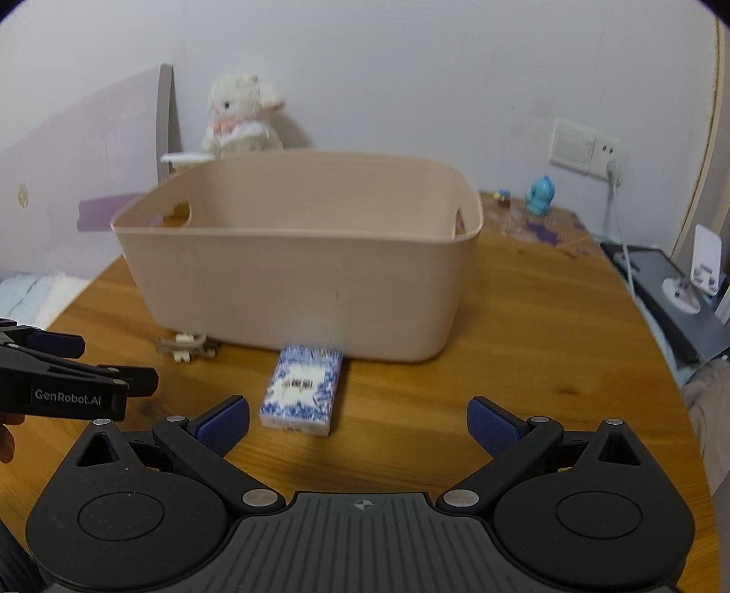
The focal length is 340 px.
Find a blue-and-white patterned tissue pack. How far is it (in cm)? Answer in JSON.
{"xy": [300, 394], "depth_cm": 21.5}
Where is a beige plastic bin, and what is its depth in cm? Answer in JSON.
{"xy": [346, 252], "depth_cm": 18.5}
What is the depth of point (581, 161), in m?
0.497
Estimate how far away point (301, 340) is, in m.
0.246
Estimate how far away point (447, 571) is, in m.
0.039
